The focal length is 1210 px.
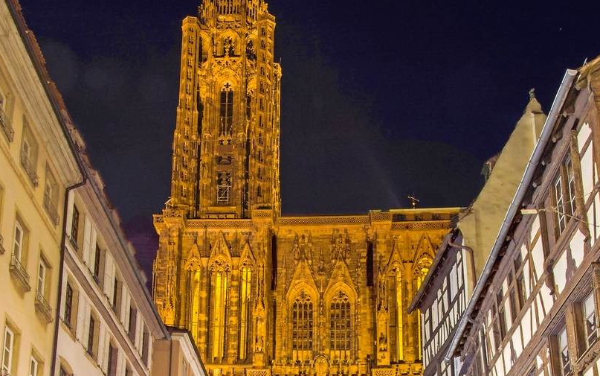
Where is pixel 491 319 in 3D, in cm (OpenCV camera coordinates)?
(460, 315, 2909)

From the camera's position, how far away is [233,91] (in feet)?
262

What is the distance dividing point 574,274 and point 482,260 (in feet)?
38.5

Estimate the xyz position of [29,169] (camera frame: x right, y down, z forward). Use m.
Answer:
(-5.46, -0.38, 24.49)

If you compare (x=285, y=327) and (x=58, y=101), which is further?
(x=285, y=327)

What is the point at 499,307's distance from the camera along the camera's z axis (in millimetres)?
28240

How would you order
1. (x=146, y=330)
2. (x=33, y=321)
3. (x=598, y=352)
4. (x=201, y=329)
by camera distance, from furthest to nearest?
(x=201, y=329) → (x=146, y=330) → (x=33, y=321) → (x=598, y=352)

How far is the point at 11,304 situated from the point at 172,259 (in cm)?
4898

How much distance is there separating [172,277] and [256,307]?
5.28 meters

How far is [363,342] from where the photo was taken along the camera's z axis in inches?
2867

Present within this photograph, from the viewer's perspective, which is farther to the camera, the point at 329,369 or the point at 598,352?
the point at 329,369

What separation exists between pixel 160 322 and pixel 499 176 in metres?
11.8

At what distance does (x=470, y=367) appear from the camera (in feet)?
105

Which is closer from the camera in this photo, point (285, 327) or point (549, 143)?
point (549, 143)

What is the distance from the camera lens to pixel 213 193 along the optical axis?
75.4 meters

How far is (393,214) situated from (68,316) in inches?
1895

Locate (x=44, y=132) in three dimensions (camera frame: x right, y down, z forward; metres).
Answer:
(-5.35, -1.15, 25.38)

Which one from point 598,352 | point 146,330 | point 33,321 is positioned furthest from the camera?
point 146,330

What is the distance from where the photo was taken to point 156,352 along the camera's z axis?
39160 millimetres

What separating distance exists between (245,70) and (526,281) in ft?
183

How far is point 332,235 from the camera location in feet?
246

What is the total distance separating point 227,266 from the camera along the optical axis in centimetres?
7278

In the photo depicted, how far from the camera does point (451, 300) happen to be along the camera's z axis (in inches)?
1427
